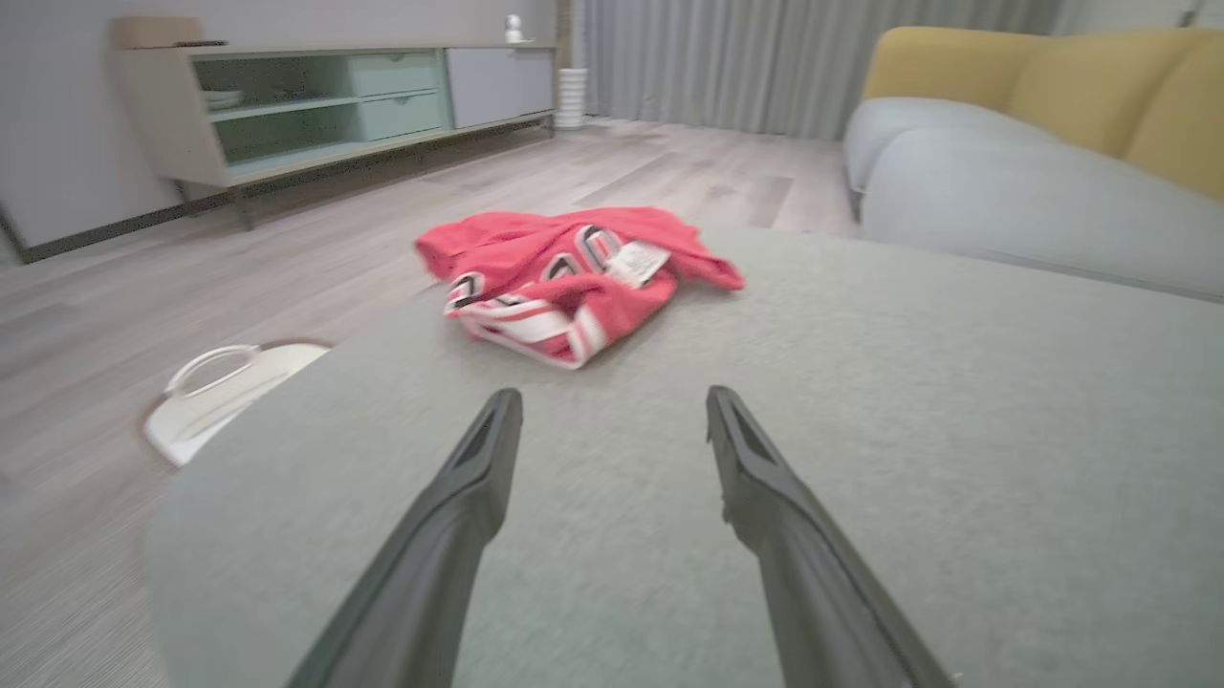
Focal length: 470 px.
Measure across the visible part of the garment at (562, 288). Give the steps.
True size ≈ 18.7 cm
Edges: (449, 294), (744, 281)
Size in the image = √((744 − 449)² + (294 − 281)²) = 295 px
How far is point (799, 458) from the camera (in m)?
0.20
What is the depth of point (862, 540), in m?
0.17
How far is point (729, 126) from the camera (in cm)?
341.8
